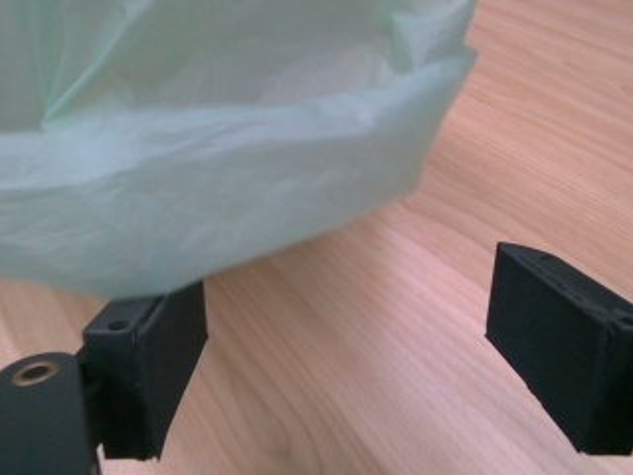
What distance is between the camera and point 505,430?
0.141 metres

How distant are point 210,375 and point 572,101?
26.2 centimetres

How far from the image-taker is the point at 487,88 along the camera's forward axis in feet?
0.898

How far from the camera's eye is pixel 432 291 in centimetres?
17.5

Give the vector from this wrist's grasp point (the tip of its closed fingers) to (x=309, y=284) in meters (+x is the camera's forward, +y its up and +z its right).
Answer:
(0.064, -0.013, -0.009)

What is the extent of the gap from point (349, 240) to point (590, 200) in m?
0.122

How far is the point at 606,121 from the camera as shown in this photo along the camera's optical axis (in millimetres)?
253

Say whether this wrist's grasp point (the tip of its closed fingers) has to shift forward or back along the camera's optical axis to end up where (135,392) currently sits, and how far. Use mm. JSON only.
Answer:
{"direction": "back", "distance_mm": 46}

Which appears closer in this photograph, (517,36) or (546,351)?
(546,351)

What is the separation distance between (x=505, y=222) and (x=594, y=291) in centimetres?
13.1

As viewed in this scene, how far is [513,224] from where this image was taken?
0.654 ft

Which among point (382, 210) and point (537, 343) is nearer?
point (537, 343)

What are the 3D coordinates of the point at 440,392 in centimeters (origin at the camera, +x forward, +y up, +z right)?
(14.9, -5.4, 4.3)

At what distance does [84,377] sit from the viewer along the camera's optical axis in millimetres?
65

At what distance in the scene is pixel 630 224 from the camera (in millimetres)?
200

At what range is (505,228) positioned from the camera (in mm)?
197

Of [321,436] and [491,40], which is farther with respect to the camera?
[491,40]

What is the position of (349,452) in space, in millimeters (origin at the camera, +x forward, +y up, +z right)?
(136, -68, 10)

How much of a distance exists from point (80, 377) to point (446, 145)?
0.215m

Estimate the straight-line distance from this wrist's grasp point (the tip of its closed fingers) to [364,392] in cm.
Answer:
6.0

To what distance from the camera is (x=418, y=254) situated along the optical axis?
18.7cm

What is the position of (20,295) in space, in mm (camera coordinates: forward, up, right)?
(170, -24, -119)

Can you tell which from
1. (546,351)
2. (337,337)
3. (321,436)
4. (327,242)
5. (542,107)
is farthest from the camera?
(542,107)

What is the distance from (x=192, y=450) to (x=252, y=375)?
30mm

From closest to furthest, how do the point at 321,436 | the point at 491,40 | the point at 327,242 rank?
the point at 321,436 → the point at 327,242 → the point at 491,40

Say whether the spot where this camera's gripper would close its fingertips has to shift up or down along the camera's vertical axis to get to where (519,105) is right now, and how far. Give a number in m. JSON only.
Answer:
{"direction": "up", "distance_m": 0.086}

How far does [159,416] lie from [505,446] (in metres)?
0.116
